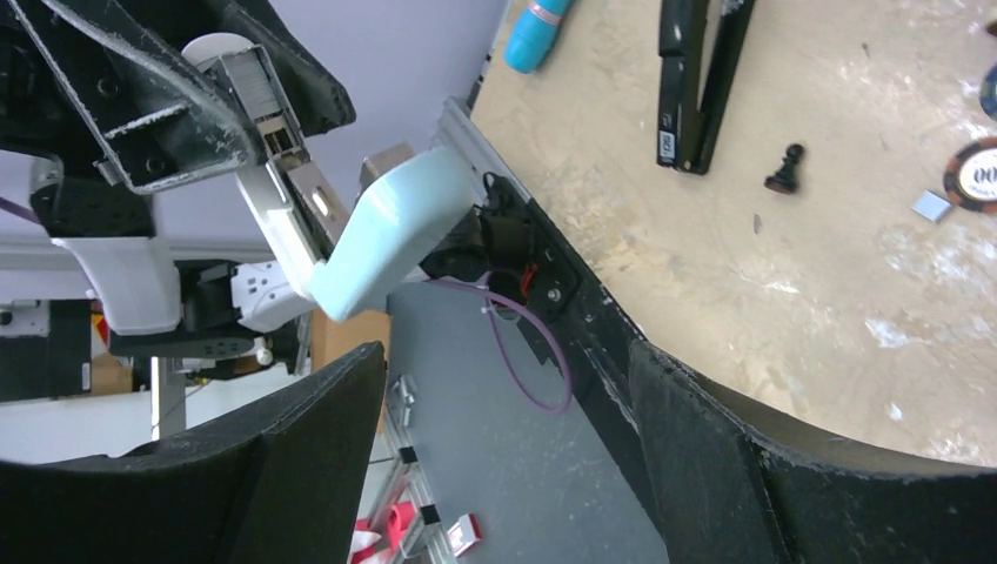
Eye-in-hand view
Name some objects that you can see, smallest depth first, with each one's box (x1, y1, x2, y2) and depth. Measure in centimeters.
small gray square: [912, 190, 952, 223], 28.6 cm
black chess pawn: [764, 143, 805, 194], 34.2 cm
black stapler: [656, 0, 755, 175], 38.6 cm
red and white box: [448, 513, 482, 557], 70.1 cm

